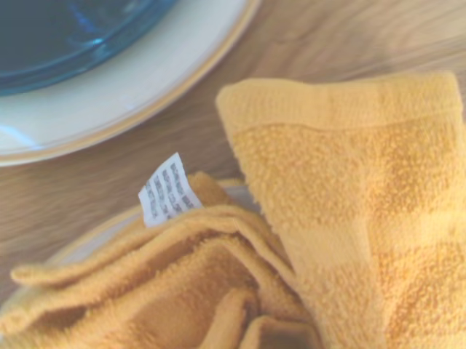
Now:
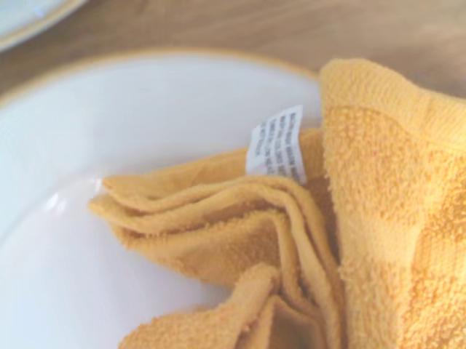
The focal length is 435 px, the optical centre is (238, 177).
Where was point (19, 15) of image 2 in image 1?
[119, 111]
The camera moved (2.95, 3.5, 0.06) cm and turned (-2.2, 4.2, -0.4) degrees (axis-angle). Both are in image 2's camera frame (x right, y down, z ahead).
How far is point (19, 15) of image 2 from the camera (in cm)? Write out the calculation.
Same point in image 1: (119, 111)
Lens distortion: small
Without the rotation = (119, 111) rotated by (2.2, -4.2, 0.4) degrees = (84, 91)
Parallax in y = 91 - 15 = 76 px
Pixels from centre = 91 - 177 = -86 px
Depth = (focal length * move down - pixels from centre * move ahead) / parallax = (435 * 3.5 - (-86) * 0.06) / 76 = (1522.5 - (-5.16)) / 76 = 1527.66 / 76 = 20.1 cm
